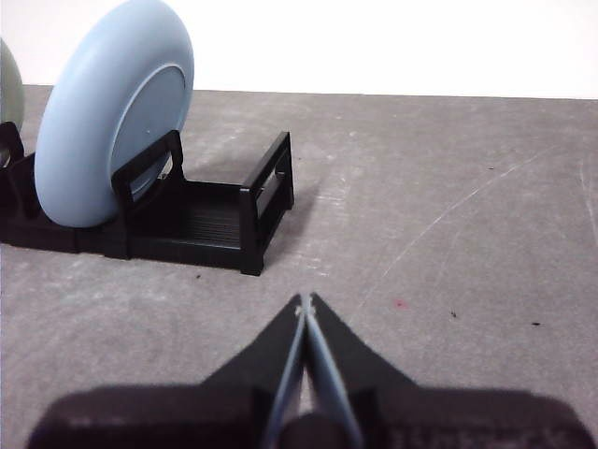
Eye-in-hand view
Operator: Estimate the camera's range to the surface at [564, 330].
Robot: 27.9 centimetres.
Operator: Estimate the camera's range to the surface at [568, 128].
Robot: 58.0 centimetres.
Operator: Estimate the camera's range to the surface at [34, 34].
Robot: 81.3 centimetres.
